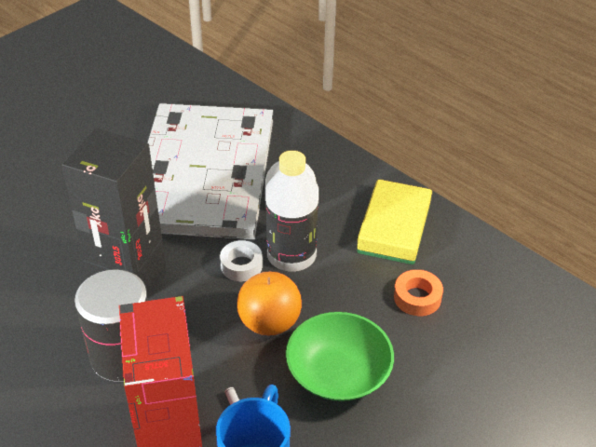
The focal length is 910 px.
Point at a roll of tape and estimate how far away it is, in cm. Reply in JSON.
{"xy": [415, 303], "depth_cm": 106.5}
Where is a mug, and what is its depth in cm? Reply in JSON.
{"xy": [254, 423], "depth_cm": 92.0}
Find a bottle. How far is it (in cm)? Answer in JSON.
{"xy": [291, 214], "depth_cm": 105.4}
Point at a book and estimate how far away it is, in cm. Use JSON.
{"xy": [209, 169], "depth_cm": 122.8}
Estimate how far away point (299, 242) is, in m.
1.089
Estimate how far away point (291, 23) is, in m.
2.979
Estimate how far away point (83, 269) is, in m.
1.123
